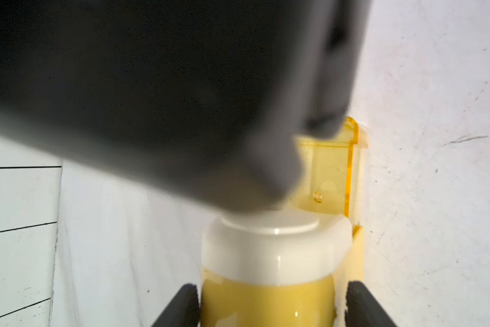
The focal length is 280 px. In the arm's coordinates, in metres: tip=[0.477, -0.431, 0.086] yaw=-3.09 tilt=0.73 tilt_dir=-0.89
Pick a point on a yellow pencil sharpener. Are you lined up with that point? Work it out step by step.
Yellow pencil sharpener: pixel (267, 321)
Where the gripper would land, going straight down: (255, 292)
Offset right in the picture ≈ 0.013 m
Offset up in the picture ≈ 0.002 m
Picture right, in the arm's axes = (cos(yaw), sin(yaw)) = (cos(-3.09), sin(-3.09)) = (-0.999, -0.052)
Picture up, in the arm's axes = (-sin(yaw), cos(yaw)) = (0.052, -0.999)
Move = offset right × picture right + offset up × picture up = 0.013 × (-0.999, -0.052) + 0.002 × (0.052, -0.999) = (-0.013, -0.003) m
Target = tip + move = (0.477, -0.431) + (-0.013, -0.003) = (0.464, -0.434) m
Distance to move = √((-0.013)² + (-0.003)²) = 0.013 m
Lined up (within 0.02 m)? 0.013 < 0.02, so yes
